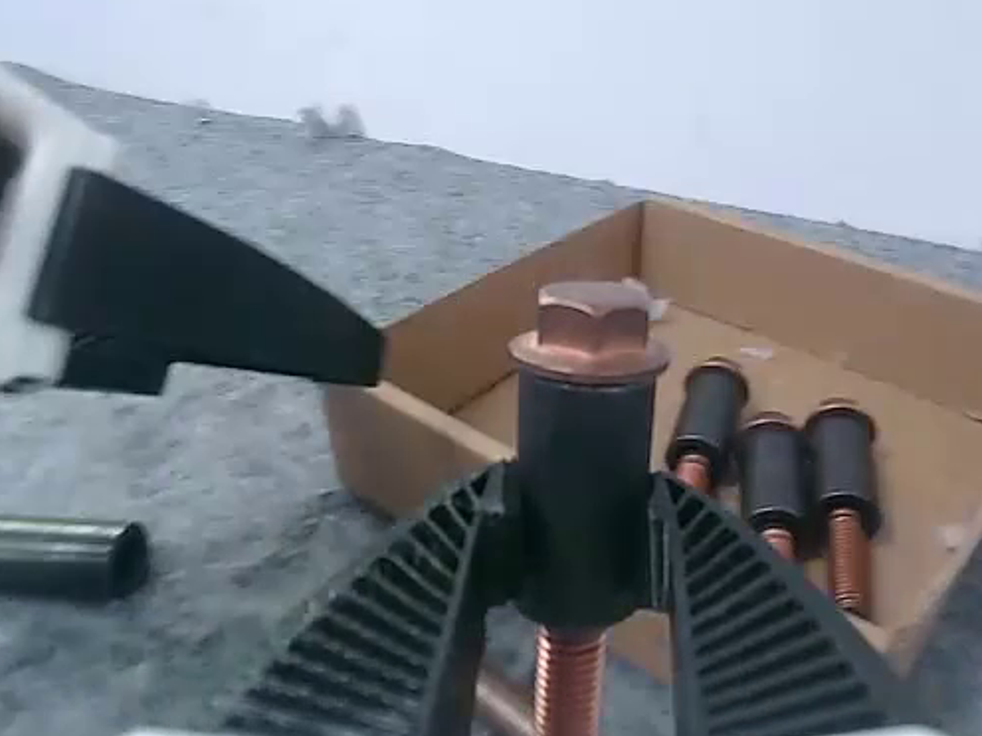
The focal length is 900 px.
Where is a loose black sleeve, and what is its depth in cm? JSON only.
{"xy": [60, 554], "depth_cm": 19.6}
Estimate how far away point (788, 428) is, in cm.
23.8
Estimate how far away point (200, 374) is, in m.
0.283
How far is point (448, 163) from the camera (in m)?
0.457
